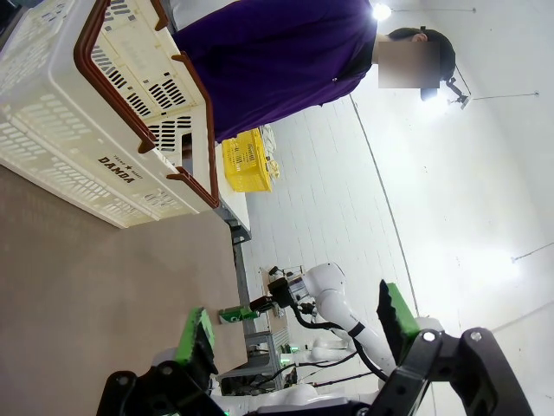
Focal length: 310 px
Question: Which of the surface at (x=515, y=256) and the Shopping basket at pixel (x=104, y=112) is at the front, depth-wise?
Answer: Shopping basket at pixel (x=104, y=112)

Question: Depth of the surface at (x=375, y=261) from the viewer, in m?
Answer: 4.05

Question: Calculate the distance from the surface at (x=375, y=261) to the Shopping basket at pixel (x=104, y=112). Report lengths in m.
Answer: 4.12

Question: Say the depth of the surface at (x=165, y=274). Report lengths in m.
Answer: 0.71

Question: What's the camera depth reading for the surface at (x=416, y=256), in m?
Answer: 3.91

Question: Estimate the camera's range to the surface at (x=434, y=268). Report lengths in m.
Answer: 3.81

Question: the depth at the surface at (x=447, y=126), in m?
Answer: 4.20

